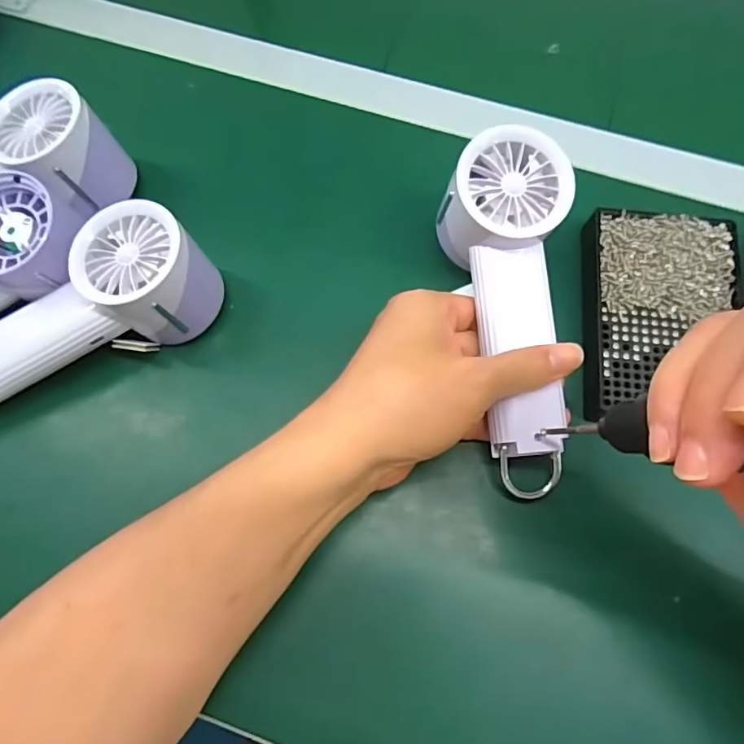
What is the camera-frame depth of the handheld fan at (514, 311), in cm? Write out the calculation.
Edge pixels: (523, 125), (511, 495)
Real size across the view ~ 20.4 cm
Size in pixels = sqrt((523 - 511)**2 + (495 - 125)**2) = 370 px
Focal length ~ 520 px
Distance = focal length * real size / size in pixels = 520 * 20.4 / 370 = 28.7 cm
